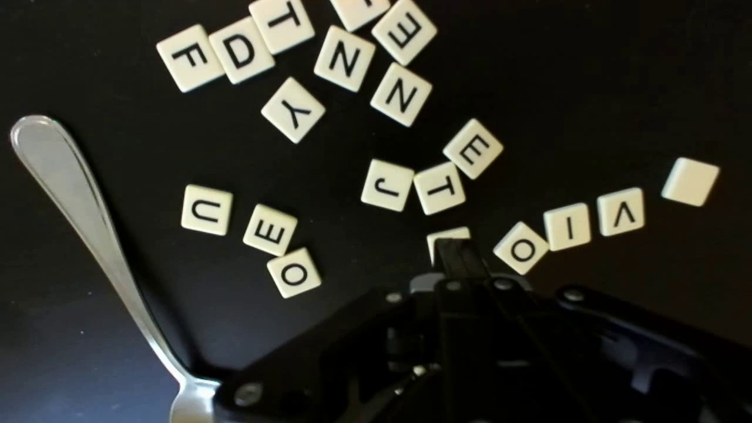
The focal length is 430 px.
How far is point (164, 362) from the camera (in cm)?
19.5
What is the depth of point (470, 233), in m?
0.19
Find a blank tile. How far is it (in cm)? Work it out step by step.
Location: (691, 182)
Edges: (681, 203), (699, 161)
Size in pixels = √((699 - 681)² + (203 - 161)²) = 46 px
Actual size ≈ 1.9 cm
Distance from the camera = focal length × actual size / size in pixels = 430 × 1.9 / 46 = 17.8 cm
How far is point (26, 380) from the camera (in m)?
0.20
